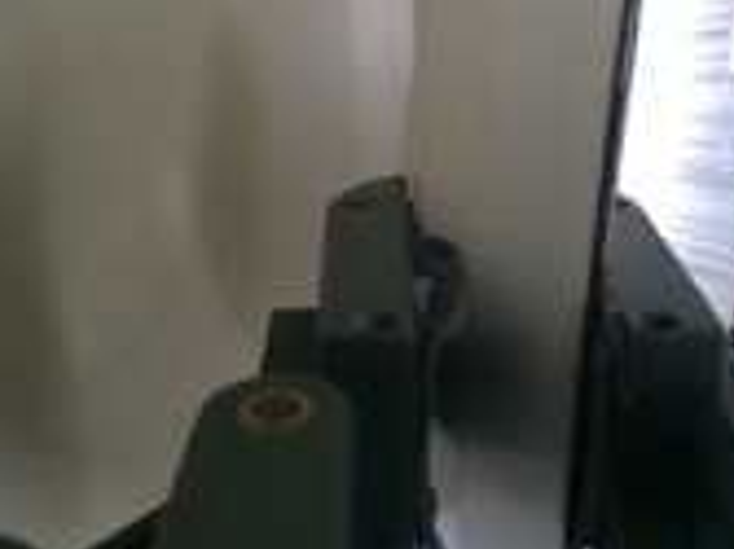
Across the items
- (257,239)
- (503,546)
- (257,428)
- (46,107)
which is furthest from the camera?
(257,239)

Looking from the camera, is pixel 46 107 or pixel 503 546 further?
pixel 46 107

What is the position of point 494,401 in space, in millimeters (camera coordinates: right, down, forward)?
(11, 11, 85)

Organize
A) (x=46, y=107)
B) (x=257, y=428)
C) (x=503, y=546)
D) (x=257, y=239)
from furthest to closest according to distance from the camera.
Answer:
(x=257, y=239)
(x=46, y=107)
(x=503, y=546)
(x=257, y=428)

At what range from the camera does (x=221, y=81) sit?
0.463 ft

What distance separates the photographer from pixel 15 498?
120 mm

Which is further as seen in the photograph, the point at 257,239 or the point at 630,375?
the point at 257,239

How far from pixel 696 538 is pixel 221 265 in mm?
90

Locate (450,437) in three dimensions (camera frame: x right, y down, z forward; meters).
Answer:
(0.008, 0.015, 0.090)

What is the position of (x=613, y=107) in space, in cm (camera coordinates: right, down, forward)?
(2.0, -1.4, 7.6)

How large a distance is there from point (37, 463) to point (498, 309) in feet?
0.225

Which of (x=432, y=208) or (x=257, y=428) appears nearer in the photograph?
(x=257, y=428)

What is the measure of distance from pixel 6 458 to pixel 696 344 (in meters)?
0.083

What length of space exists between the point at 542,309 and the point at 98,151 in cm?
6.7

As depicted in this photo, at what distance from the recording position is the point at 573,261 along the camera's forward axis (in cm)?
7.9

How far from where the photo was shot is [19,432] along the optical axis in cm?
11.9

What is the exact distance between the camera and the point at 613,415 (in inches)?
3.04

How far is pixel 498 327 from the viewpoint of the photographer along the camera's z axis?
0.084 metres

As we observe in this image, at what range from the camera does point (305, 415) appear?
0.225 ft

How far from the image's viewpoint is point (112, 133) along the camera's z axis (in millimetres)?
124

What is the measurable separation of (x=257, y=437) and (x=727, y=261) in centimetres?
19.0

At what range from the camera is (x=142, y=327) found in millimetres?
135

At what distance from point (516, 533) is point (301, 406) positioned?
29 mm
